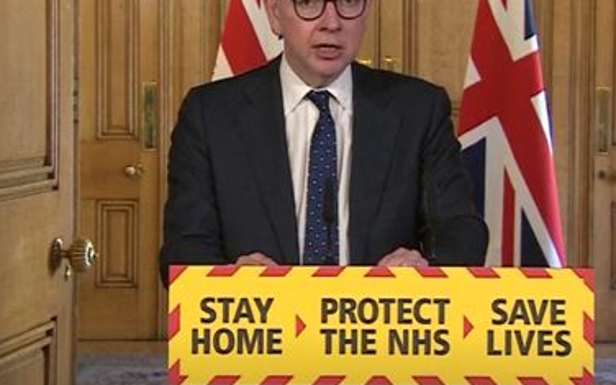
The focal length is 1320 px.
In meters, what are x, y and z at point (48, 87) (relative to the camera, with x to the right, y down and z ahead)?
(-0.54, -0.22, 2.79)

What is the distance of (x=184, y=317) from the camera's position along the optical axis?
56.3 inches

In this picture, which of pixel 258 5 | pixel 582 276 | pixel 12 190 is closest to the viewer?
pixel 582 276

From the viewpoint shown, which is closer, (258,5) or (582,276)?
(582,276)

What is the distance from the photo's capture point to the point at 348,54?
208cm

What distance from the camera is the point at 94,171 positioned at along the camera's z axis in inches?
255

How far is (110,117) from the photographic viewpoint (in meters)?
6.47

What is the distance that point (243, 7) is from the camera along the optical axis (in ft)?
15.4

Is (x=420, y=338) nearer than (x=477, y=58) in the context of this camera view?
Yes

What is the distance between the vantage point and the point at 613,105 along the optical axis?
643cm

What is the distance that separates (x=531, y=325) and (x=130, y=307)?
5247 mm

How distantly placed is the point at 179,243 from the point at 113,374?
398 cm

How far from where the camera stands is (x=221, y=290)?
1427mm

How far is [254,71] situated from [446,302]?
3.02 feet

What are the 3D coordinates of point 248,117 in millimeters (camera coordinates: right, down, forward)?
(-97, -122, 2141)

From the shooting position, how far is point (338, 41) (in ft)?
6.71

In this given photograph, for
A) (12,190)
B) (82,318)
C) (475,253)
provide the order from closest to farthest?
1. (475,253)
2. (12,190)
3. (82,318)

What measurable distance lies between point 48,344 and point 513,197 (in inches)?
94.7

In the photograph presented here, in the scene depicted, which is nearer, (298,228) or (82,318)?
(298,228)

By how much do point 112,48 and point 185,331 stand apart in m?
5.16

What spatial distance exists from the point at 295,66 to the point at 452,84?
14.1ft

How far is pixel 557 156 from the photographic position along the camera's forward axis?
638 cm

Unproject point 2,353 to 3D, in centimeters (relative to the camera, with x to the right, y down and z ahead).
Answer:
(-57, 30, 252)
